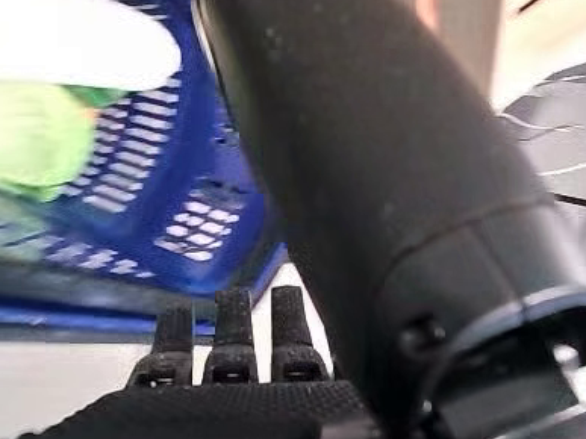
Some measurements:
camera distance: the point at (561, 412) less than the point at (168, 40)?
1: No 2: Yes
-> 2
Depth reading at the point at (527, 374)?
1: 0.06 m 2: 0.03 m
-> 1
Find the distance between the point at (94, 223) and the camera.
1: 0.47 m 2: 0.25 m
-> 1
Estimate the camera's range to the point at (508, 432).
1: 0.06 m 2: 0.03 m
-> 1
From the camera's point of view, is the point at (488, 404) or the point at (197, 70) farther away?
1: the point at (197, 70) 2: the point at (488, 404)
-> 1
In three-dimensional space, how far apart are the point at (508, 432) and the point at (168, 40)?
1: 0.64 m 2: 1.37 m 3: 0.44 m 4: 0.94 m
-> 3
